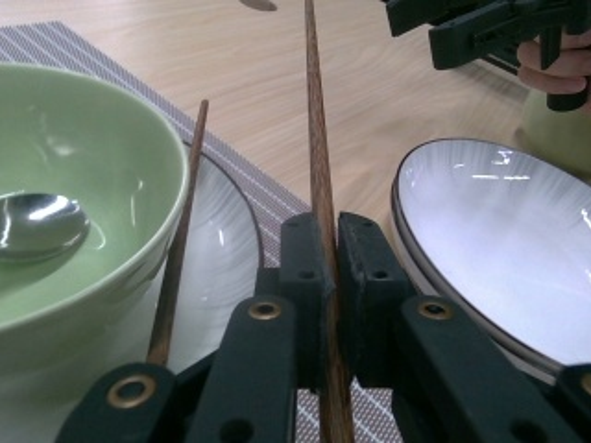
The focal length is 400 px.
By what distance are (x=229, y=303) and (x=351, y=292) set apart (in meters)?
0.10

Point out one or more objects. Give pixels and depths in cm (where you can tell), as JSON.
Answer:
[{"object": "spoon", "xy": [15, 226], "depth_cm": 16.0}, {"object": "brown chopstick", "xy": [318, 139]}]

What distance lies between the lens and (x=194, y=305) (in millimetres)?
177

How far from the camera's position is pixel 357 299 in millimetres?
78

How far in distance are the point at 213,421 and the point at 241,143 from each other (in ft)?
0.82

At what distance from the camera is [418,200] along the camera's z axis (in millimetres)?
257

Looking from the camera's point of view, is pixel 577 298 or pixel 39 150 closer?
pixel 39 150

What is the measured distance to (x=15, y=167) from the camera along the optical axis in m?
0.17

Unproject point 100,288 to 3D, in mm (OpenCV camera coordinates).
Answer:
(-50, 17, 101)

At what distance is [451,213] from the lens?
10.65 inches

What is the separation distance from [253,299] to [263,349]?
0.56 inches

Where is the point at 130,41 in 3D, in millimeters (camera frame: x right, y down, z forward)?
(-146, -159, 350)

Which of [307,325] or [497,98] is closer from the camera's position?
[307,325]

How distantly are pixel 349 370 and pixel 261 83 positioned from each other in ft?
1.03

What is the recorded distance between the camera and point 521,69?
29.1 centimetres

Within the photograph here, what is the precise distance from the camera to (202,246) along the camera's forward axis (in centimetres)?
19.8

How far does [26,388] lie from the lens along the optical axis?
14.3 cm

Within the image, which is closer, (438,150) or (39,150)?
(39,150)
